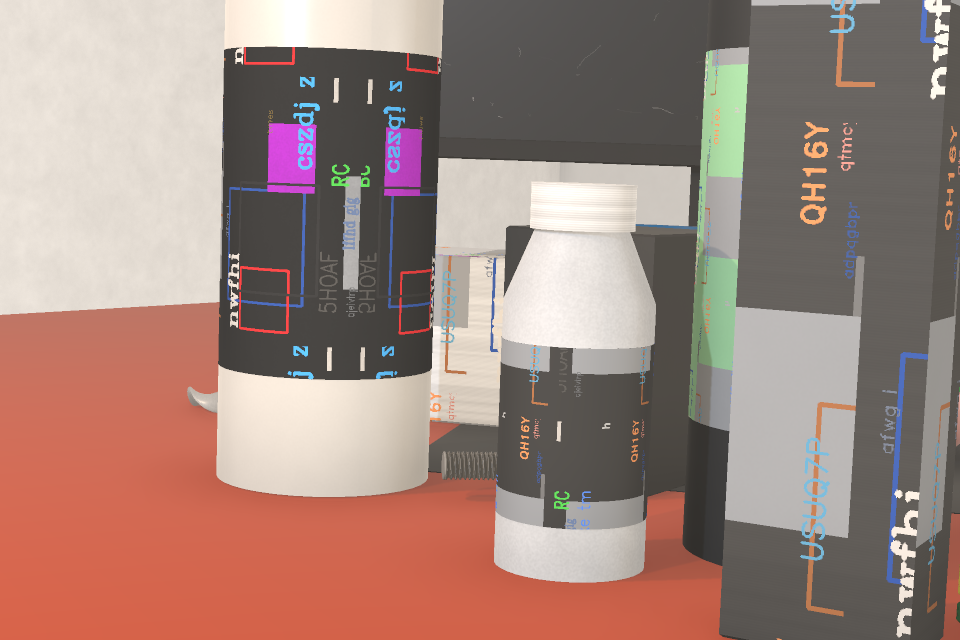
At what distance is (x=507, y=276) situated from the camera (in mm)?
581

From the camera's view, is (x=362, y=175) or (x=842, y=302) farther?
(x=362, y=175)

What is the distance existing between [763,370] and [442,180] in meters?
3.826

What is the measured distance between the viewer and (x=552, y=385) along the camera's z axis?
0.439 metres

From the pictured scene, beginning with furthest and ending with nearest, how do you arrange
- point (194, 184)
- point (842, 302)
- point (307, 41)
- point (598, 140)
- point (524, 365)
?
point (194, 184) → point (598, 140) → point (307, 41) → point (524, 365) → point (842, 302)

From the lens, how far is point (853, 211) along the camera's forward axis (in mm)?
372

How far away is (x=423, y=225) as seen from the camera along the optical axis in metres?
0.551

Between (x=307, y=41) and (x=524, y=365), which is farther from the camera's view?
(x=307, y=41)

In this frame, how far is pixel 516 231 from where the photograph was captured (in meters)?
0.577

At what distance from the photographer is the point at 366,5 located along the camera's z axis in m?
0.525

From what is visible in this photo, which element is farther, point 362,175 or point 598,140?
point 598,140

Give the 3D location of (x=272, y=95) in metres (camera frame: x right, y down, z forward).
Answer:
(-0.069, -0.075, 0.530)

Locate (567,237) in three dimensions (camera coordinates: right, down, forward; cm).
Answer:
(2.4, -2.3, 44.2)

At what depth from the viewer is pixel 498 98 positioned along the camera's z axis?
912 millimetres

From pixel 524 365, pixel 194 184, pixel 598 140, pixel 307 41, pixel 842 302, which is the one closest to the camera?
pixel 842 302

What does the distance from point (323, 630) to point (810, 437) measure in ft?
0.416

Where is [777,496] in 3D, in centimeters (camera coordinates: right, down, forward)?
(7.2, 4.3, 38.6)

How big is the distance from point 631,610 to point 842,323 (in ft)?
0.320

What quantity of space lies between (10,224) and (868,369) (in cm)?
291.0

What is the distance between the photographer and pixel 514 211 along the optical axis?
4.467m

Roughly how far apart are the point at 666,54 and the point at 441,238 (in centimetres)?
332.0

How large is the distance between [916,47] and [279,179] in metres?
0.237

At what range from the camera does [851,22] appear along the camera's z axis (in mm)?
369
